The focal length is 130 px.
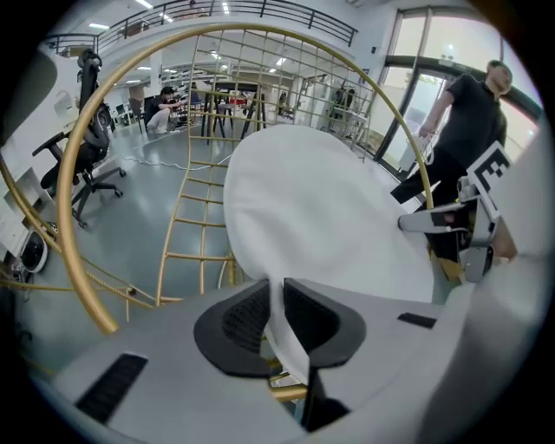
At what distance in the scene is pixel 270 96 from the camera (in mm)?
1204

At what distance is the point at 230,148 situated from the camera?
1.36m

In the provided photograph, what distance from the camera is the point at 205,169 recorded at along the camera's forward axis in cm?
99.4

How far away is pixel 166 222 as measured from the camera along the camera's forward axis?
59.6 cm

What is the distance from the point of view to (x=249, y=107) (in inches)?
53.17

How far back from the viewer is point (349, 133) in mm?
2561

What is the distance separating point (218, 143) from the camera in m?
1.41

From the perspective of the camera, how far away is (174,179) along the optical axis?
83.6 cm

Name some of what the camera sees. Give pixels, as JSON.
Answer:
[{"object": "white cushion", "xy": [321, 217]}]
